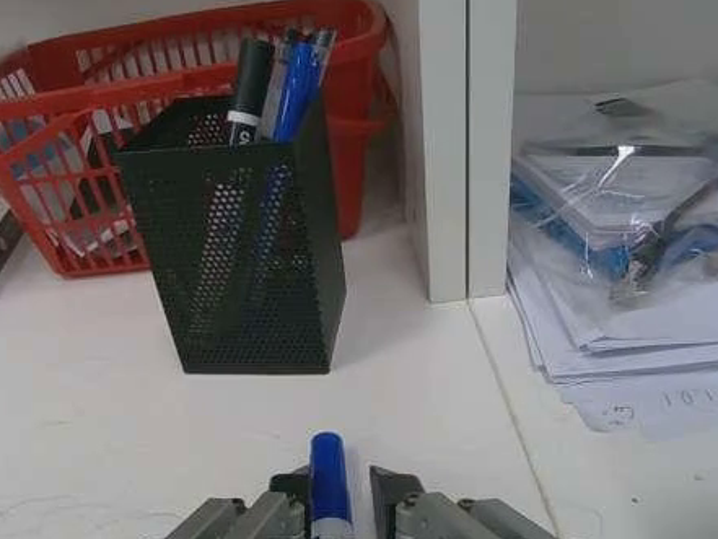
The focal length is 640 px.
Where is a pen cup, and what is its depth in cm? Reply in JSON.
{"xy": [238, 222], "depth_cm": 25.2}
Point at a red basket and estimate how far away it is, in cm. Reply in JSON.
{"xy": [43, 118], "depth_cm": 32.3}
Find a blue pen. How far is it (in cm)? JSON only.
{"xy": [331, 471], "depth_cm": 22.1}
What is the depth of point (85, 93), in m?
0.310
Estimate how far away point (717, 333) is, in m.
0.261
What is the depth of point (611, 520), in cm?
21.1
